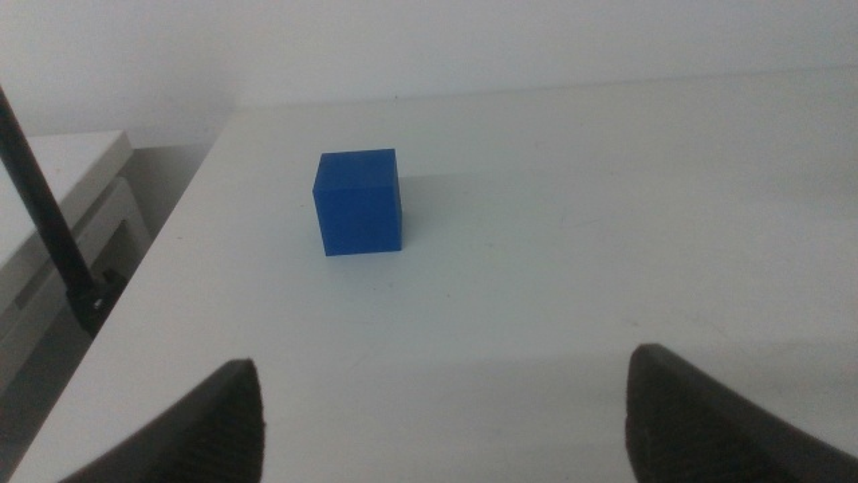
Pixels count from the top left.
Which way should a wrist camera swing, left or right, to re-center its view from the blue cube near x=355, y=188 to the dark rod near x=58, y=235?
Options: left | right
left
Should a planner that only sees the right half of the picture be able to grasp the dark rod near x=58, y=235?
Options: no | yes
no
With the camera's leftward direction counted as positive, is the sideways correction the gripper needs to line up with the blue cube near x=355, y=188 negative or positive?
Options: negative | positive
positive
